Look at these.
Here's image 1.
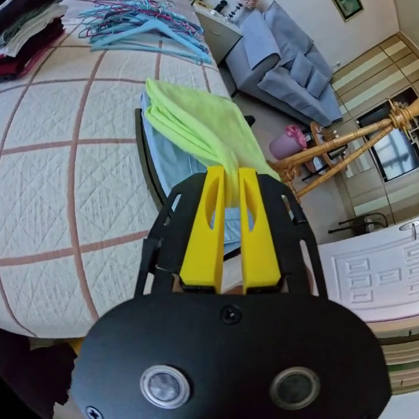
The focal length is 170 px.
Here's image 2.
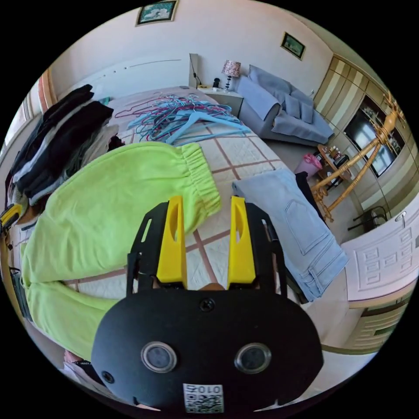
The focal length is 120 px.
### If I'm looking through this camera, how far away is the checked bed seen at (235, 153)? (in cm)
roughly 38.7 centimeters

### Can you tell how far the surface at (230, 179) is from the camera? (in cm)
roughly 32.9 centimeters

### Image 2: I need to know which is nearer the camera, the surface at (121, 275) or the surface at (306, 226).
the surface at (121, 275)

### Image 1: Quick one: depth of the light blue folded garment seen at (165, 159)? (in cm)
roughly 25.8 centimeters

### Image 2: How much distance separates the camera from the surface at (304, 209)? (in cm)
roughly 27.9 centimeters

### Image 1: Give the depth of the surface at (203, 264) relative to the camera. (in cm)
roughly 6.9 centimeters

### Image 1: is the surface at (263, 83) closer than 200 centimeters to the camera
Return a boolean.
true

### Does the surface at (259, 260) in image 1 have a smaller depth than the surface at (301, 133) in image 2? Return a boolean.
true

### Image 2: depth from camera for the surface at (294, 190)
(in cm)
roughly 30.8 centimeters

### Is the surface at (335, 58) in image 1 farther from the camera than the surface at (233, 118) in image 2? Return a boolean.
true

